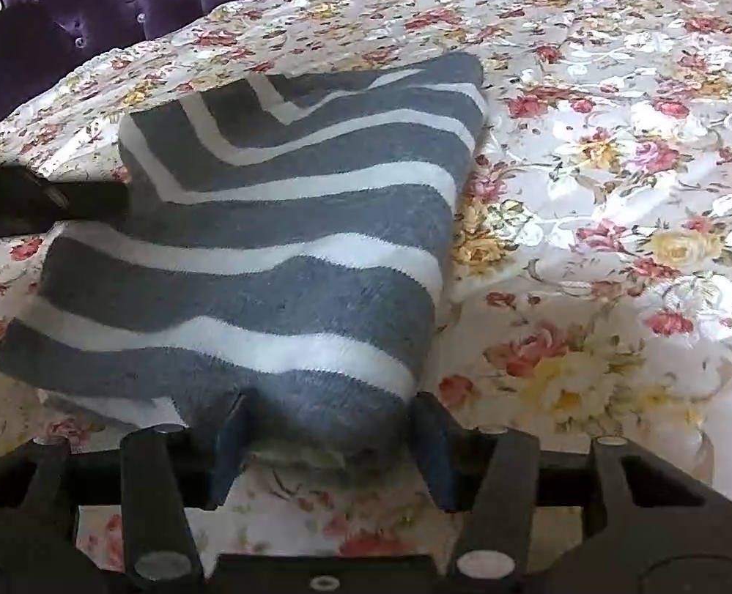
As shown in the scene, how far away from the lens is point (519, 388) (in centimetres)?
15.3

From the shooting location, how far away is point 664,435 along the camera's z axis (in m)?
0.132

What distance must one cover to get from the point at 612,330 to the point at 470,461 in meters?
0.092

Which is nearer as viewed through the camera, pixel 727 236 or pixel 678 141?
pixel 727 236

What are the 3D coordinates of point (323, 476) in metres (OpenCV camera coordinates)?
(-0.011, 0.049, 0.142)

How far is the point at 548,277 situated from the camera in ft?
0.592

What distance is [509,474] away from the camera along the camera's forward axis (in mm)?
79

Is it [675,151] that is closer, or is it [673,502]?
[673,502]

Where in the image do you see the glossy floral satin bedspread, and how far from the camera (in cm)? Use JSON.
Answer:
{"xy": [651, 166], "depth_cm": 20.8}

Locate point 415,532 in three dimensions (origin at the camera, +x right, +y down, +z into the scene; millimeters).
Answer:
(13, 58, 126)

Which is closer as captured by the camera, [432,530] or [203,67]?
[432,530]

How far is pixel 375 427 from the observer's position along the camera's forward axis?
12.3cm

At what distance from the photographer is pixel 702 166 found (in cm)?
20.1

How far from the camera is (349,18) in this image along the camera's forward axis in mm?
460

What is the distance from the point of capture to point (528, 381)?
0.154 m

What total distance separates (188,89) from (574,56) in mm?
301

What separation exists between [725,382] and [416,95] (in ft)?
0.522

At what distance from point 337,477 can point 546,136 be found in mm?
182
